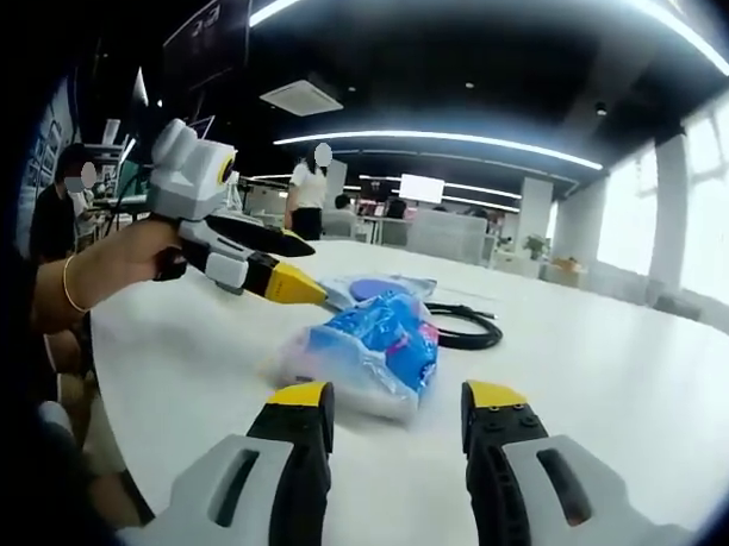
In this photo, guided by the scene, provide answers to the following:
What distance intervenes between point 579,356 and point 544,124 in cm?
365.6

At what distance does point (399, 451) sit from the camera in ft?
0.385

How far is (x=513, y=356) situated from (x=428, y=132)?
4.137m

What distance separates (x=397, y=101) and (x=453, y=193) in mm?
2620

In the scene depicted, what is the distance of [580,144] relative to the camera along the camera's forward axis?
2327 millimetres

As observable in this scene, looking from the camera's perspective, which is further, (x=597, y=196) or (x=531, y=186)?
(x=531, y=186)

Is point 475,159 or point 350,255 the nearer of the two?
point 350,255

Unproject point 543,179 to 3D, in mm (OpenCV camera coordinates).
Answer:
(3784, -2057, 4144)

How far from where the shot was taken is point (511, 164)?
4189 millimetres

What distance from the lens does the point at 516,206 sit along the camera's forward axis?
4608mm

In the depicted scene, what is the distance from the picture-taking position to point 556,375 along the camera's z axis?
0.193 m

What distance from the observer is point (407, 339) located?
166mm

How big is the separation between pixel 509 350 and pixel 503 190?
550.5 centimetres

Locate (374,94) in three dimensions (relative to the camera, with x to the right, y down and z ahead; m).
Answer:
(0.062, -2.480, 2.876)

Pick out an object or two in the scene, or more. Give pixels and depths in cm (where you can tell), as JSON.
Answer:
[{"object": "crinkled blue plastic bag", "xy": [377, 345], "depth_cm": 15.2}, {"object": "white table", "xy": [597, 375], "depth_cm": 17.9}, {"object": "blue label", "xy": [377, 289]}, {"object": "black cable", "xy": [466, 324]}]

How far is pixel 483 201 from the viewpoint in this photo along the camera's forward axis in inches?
190.71

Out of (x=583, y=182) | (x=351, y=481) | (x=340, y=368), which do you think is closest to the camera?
(x=351, y=481)

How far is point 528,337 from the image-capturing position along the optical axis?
295mm
